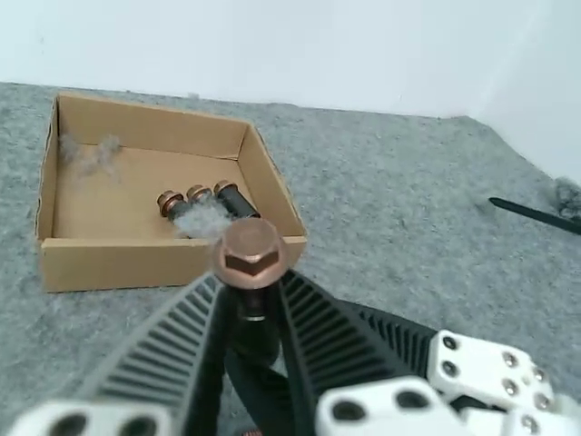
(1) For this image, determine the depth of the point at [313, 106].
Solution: ~610 millimeters
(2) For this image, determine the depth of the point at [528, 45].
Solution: ~697 millimeters
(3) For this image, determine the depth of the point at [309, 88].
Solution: ~588 millimeters
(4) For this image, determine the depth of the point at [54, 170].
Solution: ~322 millimeters
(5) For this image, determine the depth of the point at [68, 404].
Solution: ~73 millimeters
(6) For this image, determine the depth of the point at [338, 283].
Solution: ~349 millimeters
